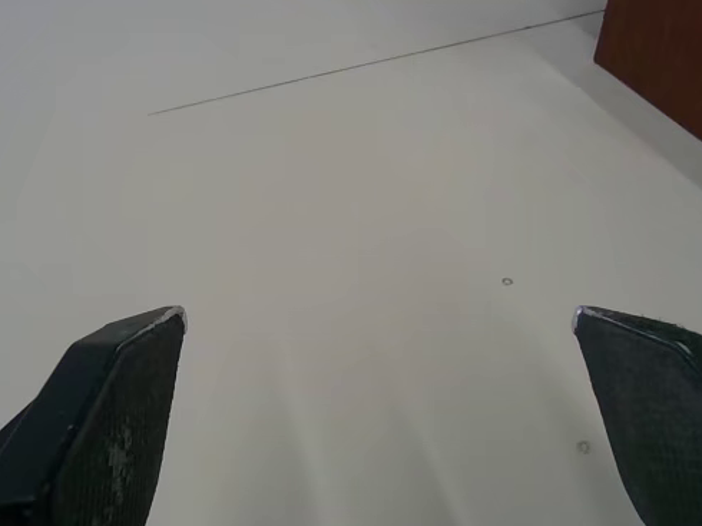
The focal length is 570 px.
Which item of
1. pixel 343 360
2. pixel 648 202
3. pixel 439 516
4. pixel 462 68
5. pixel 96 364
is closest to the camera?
pixel 96 364

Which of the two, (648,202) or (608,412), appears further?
(648,202)

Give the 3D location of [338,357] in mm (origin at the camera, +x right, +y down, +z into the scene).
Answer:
(-4, 28, 169)

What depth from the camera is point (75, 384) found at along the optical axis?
6.6 cm

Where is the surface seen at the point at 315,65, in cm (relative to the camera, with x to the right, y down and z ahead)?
(-1.9, -10.8, 30.8)

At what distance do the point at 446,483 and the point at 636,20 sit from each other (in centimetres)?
21.8

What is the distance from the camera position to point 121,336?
77 millimetres

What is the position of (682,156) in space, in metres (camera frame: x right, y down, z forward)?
(0.129, -0.041, 0.223)

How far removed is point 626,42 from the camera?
0.843 feet

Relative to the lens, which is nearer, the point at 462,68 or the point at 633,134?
the point at 633,134

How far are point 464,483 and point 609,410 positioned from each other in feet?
0.20

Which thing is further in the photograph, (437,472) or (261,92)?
(261,92)

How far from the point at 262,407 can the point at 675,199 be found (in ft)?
0.53

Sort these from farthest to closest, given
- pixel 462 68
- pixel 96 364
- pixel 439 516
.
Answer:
pixel 462 68
pixel 439 516
pixel 96 364

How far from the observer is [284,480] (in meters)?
0.14

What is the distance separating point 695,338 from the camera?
7.5cm

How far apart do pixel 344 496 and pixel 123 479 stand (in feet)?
0.26

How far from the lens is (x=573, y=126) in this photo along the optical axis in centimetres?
24.4

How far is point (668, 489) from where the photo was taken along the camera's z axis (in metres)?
0.07

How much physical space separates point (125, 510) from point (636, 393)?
0.07 meters

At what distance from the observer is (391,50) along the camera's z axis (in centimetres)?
31.1

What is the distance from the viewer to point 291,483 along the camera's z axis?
14.2 centimetres
